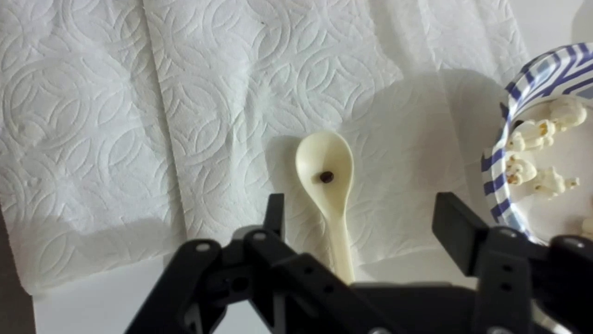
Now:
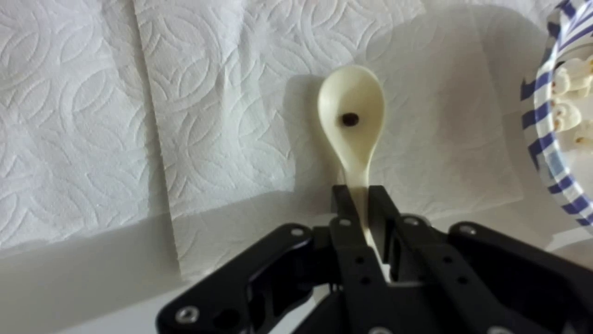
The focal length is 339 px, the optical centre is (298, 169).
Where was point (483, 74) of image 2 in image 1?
[451, 130]
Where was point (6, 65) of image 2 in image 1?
[54, 127]
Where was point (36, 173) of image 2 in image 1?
[80, 216]
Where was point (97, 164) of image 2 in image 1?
[129, 209]
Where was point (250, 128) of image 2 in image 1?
[254, 178]
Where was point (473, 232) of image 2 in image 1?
on the gripper
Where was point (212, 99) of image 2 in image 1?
[223, 154]
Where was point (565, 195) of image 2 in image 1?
hidden
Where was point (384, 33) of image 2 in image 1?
[367, 95]
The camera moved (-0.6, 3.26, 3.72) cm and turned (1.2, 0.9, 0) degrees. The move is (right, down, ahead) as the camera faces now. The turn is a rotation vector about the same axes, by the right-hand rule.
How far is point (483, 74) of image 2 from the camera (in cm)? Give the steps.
Match in image 1: (451, 130)
Lens distortion: small
Corrected for the turn = (451, 130) rotated by (-1.2, -0.9, 0) degrees = (444, 137)
Shift in y = 137 − 74 = 63 px
Pixels from centre = 137 − 169 = -32 px
Depth = (focal length × move down − pixels from centre × move ahead) ÷ shift = (339 × 3.26 − (-32) × 3.72) ÷ 63 = (1105.14 − (-119.04)) ÷ 63 = 1224.18 ÷ 63 = 19.4 cm
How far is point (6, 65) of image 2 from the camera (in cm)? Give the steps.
Match in image 1: (54, 127)
Lens distortion: small
Corrected for the turn = (54, 127) rotated by (-1.2, -0.9, 0) degrees = (46, 134)
Shift in y = 134 − 65 = 69 px
Pixels from centre = 134 − 169 = -35 px
Depth = (focal length × move down − pixels from centre × move ahead) ÷ shift = (339 × 3.26 − (-35) × 3.72) ÷ 69 = (1105.14 − (-130.2)) ÷ 69 = 1235.34 ÷ 69 = 17.9 cm
